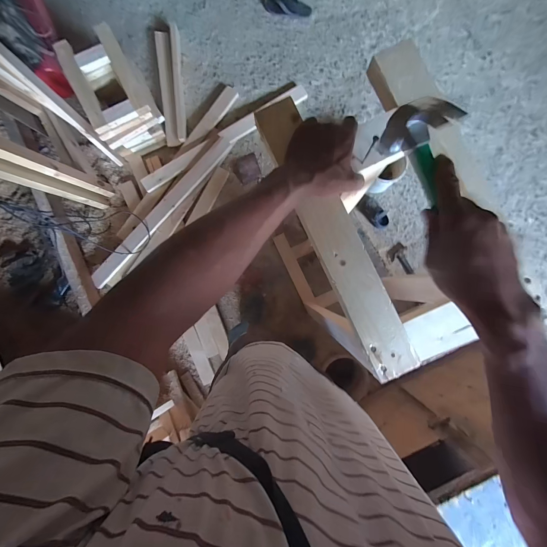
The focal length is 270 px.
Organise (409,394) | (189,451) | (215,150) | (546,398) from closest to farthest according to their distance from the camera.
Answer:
(189,451), (546,398), (409,394), (215,150)

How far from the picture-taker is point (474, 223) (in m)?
0.271

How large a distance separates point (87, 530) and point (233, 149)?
4.907 ft

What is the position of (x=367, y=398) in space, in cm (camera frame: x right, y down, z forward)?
(43.8, 57.8, 127.2)

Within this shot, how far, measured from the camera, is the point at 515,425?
25.3cm

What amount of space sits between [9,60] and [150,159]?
568 mm

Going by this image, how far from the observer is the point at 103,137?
1205 millimetres

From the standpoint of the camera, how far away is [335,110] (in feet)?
4.727

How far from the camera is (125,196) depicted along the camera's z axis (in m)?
1.433

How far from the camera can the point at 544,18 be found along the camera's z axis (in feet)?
4.533

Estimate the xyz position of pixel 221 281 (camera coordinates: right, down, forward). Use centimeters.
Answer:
(-5.3, 0.9, 28.1)

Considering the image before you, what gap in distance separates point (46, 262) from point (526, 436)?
1747mm

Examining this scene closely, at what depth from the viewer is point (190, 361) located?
140.8 cm

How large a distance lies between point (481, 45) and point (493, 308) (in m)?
1.884

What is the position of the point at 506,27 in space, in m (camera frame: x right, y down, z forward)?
(1.188, -1.254, 1.400)

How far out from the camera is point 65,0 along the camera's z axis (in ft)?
4.523

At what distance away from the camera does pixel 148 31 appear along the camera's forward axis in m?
1.428

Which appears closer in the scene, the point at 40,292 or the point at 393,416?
the point at 393,416

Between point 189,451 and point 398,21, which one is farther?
point 398,21

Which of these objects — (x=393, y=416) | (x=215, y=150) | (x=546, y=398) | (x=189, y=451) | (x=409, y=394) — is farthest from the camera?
(x=215, y=150)

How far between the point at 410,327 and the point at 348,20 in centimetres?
176.1

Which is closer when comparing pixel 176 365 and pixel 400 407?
pixel 400 407

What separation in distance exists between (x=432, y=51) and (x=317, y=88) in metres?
0.628
